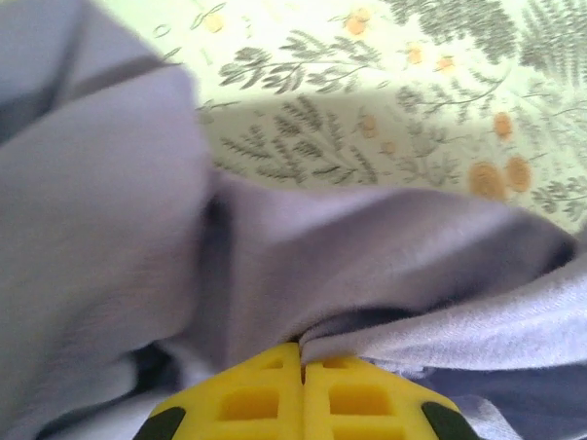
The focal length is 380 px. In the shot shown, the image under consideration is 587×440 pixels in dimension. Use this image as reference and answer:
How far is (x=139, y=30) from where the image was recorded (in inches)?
6.63

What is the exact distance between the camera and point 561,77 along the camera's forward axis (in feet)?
1.080

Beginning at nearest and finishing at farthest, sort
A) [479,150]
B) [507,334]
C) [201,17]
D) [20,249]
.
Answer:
[507,334]
[20,249]
[201,17]
[479,150]

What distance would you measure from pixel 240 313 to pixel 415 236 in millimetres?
48

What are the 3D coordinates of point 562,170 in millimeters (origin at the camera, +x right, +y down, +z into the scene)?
(224, -41, 312)

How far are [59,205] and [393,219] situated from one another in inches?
3.55

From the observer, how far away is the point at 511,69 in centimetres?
29.6

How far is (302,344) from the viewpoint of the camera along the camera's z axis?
0.083 meters

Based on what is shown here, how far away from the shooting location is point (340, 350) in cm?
8.0

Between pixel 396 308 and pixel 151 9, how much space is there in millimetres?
169

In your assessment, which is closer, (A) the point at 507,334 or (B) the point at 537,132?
(A) the point at 507,334

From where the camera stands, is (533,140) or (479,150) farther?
(533,140)

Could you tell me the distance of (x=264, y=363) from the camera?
8.0 centimetres

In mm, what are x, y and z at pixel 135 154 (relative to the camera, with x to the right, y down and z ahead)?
(-45, -19, 108)

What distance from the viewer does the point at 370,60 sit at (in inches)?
9.02

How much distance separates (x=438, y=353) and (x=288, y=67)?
165mm

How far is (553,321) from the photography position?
0.079 meters

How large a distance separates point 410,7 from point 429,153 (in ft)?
0.327

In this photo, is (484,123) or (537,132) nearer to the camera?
(484,123)

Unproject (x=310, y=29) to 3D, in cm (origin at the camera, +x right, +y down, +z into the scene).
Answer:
(0.9, -10.6, 21.1)

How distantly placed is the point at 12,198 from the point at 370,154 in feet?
0.564

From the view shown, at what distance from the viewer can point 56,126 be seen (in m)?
0.106

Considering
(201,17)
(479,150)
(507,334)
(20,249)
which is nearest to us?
(507,334)
